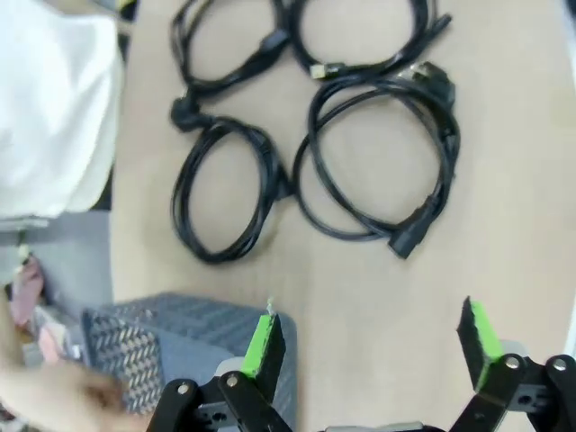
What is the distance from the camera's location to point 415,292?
0.969ft

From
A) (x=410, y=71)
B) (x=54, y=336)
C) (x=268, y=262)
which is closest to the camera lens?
(x=410, y=71)

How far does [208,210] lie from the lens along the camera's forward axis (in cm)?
37.6

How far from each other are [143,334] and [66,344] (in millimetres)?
1979

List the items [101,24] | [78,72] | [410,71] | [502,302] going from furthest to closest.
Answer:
1. [101,24]
2. [78,72]
3. [410,71]
4. [502,302]

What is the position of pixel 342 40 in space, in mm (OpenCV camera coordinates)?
(58, -196, 313)

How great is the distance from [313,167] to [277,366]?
239mm

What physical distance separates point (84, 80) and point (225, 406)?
48.9 cm

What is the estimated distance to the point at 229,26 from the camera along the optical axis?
1.189 feet

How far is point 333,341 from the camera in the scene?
326mm

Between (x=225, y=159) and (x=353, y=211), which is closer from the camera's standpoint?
(x=353, y=211)

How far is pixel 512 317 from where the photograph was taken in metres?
0.259

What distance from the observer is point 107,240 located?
5.545ft

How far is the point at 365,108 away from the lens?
1.010 ft

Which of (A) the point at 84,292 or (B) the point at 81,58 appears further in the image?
(A) the point at 84,292

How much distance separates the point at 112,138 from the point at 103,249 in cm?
154.3

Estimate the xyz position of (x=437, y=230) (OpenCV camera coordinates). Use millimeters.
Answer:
(141, 9, 286)

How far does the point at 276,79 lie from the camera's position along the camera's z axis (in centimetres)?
34.1

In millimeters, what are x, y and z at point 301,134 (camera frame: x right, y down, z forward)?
(14, -90, 333)

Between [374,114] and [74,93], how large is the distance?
40.8 cm

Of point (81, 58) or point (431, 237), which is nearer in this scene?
point (431, 237)

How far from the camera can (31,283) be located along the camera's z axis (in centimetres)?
194.3

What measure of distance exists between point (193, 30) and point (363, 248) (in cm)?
36.0
